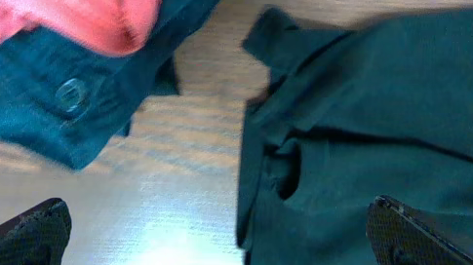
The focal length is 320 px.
the button at (71,94) aperture needed: 1.9 centimeters.
the navy garment at (391,116) distance to camera: 28.8 centimeters.
lens-to-button at (71,94) distance: 18.4 centimeters.
